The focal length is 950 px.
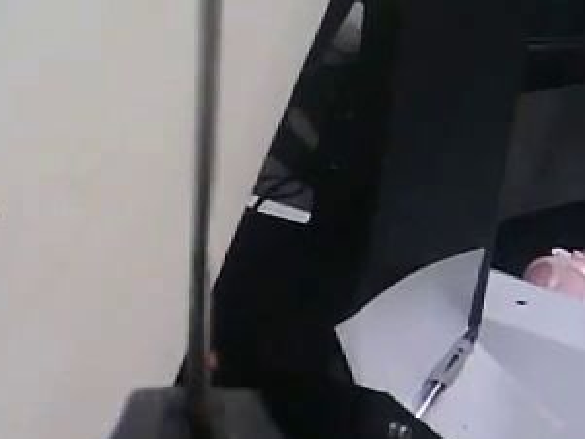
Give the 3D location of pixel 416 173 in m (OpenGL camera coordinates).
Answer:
(0.062, 0.023, -0.495)

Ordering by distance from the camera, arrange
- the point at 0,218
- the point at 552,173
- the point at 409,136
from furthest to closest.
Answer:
the point at 552,173, the point at 409,136, the point at 0,218

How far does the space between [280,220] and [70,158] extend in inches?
9.85

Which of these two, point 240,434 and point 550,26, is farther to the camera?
point 550,26

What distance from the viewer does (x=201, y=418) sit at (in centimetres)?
10.6

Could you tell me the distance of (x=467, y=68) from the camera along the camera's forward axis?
1.566 ft

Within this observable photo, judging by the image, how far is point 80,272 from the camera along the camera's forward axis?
0.290 m

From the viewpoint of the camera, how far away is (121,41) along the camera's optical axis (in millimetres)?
302

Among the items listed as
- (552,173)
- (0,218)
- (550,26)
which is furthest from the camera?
(552,173)

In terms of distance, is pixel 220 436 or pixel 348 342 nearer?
pixel 220 436

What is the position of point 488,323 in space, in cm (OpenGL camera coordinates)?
(12.2, -6.5, -62.3)

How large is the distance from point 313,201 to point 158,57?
217 mm

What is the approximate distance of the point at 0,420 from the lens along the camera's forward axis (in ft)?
0.882

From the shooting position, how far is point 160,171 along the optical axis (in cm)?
31.5

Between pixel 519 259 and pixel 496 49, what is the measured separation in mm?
309

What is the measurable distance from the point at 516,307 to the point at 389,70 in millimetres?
251

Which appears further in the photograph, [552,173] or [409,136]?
[552,173]

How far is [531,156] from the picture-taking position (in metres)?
2.168

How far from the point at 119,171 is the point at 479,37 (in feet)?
0.767

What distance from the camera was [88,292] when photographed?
0.292 metres

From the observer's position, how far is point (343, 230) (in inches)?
20.07

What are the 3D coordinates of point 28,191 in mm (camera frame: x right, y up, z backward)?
(-78, 8, -275)

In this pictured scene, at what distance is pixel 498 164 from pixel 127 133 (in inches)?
11.22
